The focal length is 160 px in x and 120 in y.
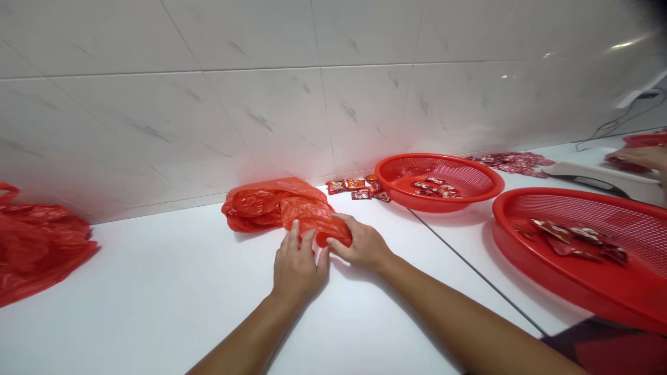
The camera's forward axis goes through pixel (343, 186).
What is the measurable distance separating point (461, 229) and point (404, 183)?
0.255m

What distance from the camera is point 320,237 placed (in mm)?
413

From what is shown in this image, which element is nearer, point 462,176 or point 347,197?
point 347,197

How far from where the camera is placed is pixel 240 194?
41.8cm

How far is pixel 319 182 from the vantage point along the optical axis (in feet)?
2.150

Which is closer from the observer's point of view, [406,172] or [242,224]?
[242,224]

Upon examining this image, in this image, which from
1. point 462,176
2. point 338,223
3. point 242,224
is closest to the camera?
point 338,223

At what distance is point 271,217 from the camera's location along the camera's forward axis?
476 millimetres

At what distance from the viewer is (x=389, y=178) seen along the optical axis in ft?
1.954

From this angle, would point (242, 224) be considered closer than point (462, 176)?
Yes

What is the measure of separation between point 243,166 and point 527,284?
0.791 metres

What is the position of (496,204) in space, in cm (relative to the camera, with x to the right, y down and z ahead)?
(33.2, 5.1, 35.8)

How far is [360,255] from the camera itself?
0.287 metres

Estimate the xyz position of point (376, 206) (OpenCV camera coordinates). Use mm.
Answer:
(105, 83, 522)

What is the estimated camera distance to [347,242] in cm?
34.2

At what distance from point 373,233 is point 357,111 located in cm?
44.9

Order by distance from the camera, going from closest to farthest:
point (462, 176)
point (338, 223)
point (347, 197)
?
1. point (338, 223)
2. point (347, 197)
3. point (462, 176)

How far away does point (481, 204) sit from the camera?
52.4 cm

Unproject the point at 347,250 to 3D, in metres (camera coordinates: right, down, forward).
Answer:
(0.007, 0.152, 0.296)

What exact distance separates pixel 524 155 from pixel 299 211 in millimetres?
1063

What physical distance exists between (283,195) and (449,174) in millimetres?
654

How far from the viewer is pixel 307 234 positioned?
1.080 feet

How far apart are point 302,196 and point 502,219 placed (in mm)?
456
